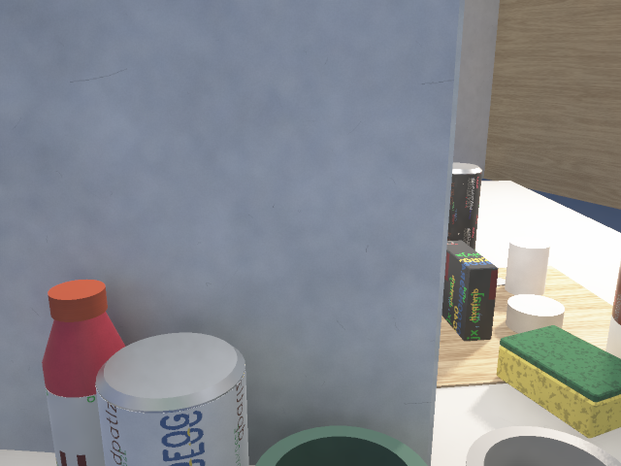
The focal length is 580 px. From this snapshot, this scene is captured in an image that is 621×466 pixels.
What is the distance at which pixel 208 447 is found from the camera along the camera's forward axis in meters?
0.27

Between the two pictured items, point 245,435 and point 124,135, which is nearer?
point 245,435

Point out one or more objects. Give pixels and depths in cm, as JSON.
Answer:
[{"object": "sponge", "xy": [565, 378], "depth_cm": 41.8}, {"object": "cap", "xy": [533, 313], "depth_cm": 55.3}, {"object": "box", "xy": [469, 292], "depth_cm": 53.2}, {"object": "cylinder", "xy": [527, 266], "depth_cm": 63.9}]

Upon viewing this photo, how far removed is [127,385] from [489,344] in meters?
0.37

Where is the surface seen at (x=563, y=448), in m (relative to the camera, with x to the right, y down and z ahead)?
(0.162, 0.138, 0.371)

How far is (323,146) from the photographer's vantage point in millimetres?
315

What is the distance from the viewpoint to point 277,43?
30.2 cm

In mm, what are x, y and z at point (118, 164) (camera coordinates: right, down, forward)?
(-109, -39, 329)

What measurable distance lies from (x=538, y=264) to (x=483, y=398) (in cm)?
23.2

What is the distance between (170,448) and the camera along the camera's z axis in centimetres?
26.7

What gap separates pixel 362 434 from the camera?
33.8 cm

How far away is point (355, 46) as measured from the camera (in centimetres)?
29.9

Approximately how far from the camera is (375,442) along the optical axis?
33.1cm

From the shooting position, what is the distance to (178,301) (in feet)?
1.15

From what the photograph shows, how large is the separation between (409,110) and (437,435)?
239 millimetres

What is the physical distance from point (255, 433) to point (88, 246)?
157 mm

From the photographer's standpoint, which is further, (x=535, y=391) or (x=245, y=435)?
(x=535, y=391)

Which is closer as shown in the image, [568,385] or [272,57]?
[272,57]
